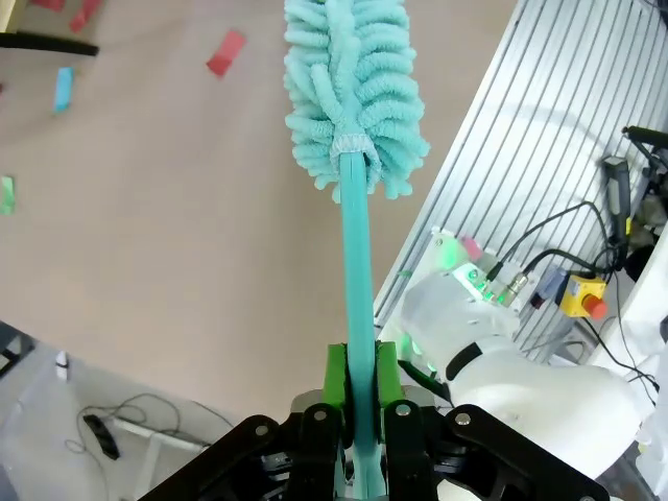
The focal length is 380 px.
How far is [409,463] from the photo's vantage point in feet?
0.254

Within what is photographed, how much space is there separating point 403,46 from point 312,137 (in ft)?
0.185

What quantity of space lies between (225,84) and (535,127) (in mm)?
468

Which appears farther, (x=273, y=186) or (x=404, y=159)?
(x=273, y=186)

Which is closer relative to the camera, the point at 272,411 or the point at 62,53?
the point at 62,53

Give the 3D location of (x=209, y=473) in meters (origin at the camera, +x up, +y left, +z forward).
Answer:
(-0.053, 0.032, 0.079)

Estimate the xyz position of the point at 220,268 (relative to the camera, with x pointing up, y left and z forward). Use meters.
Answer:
(-0.013, 0.132, 0.410)

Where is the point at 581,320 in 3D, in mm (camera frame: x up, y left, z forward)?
(-136, -516, 684)

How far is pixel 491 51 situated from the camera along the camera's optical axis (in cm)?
34.6

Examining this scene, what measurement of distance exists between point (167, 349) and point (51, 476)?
8.976 feet

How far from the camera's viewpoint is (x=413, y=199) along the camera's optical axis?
1.326 ft

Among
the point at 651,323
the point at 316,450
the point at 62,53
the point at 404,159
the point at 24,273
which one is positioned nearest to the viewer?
the point at 316,450

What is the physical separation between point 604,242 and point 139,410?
1957mm

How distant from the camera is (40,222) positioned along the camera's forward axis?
1.174 ft

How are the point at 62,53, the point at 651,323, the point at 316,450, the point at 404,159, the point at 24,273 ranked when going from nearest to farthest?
the point at 316,450, the point at 404,159, the point at 62,53, the point at 24,273, the point at 651,323

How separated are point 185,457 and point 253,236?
1846mm

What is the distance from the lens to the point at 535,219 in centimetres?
58.9

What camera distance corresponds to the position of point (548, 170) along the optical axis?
557 mm

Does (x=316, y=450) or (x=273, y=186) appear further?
(x=273, y=186)

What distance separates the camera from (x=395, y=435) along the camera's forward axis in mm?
90

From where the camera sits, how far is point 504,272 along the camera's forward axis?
573 millimetres

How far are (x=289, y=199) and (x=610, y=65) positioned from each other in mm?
612

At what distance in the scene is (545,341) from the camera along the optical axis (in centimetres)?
70.2
